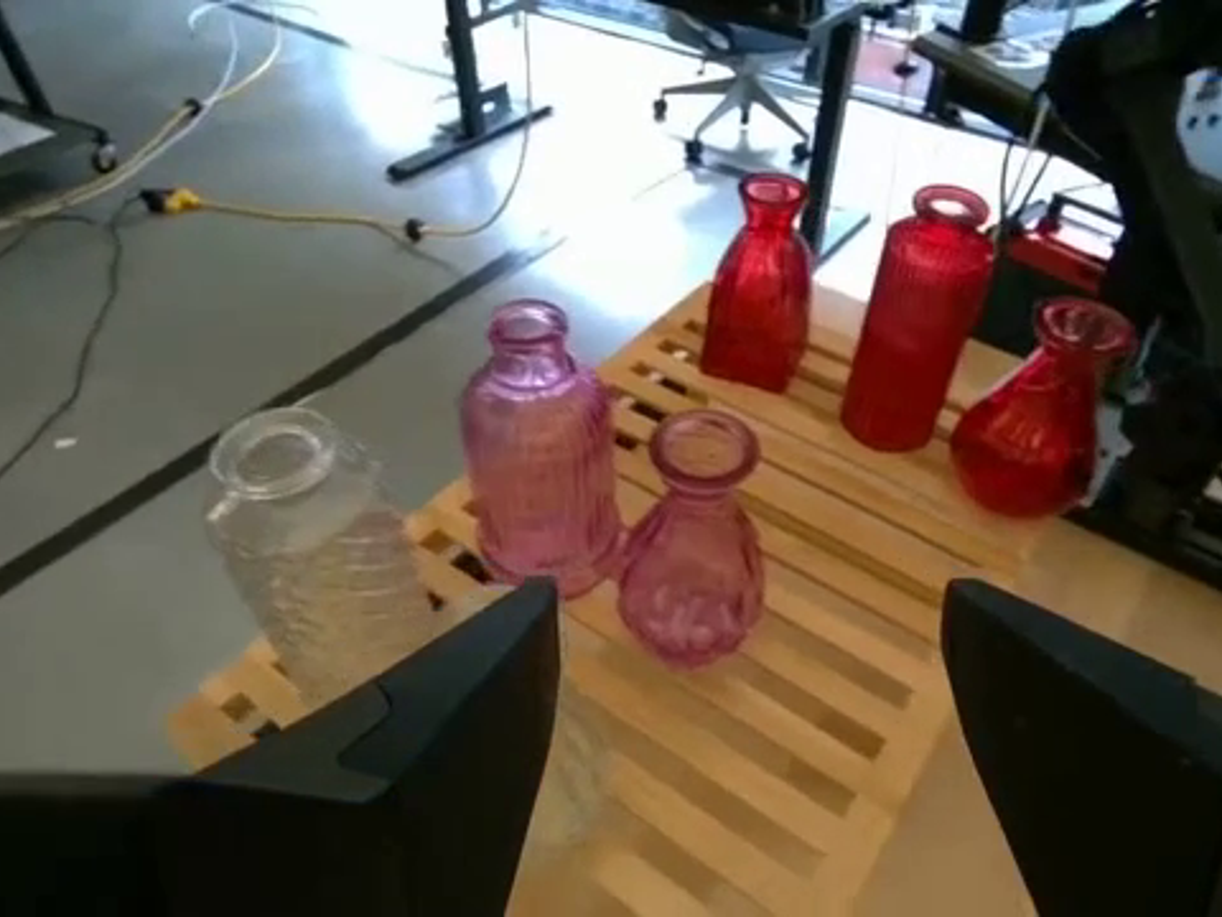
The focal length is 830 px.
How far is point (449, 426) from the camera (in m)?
1.93
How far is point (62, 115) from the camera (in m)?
2.70
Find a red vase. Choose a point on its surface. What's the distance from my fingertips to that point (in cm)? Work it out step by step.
Where the fingertips would meet: pixel (750, 610), depth ≈ 11.0 cm
Red vase: pixel (759, 284), depth ≈ 44.1 cm
Forward = object depth - fingertip depth = 44.1 - 11.0 = 33.1 cm
Right of the fingertips ≈ 3.6 cm
Down from the fingertips ≈ -11.6 cm
Total distance = √(forward² + right² + down²) = √(33.1² + 3.6² + (-11.6)²) = 35.3 cm
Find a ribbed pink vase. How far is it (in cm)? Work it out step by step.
Location: (533, 396)
Opposite edges: (466, 458), (612, 439)
Size in the image = √((612 - 466)² + (458 - 439)²) = 147 px
True size ≈ 5.8 cm
Depth = focal length × true size / size in the image = 830 × 5.8 / 147 = 32.7 cm
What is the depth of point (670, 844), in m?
0.29
